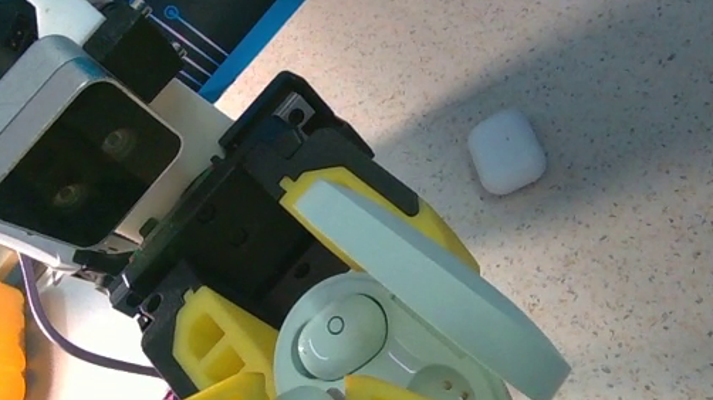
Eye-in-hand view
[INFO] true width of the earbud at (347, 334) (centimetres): 1.5
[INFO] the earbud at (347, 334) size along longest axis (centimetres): 2.2
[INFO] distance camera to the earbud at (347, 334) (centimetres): 12.1
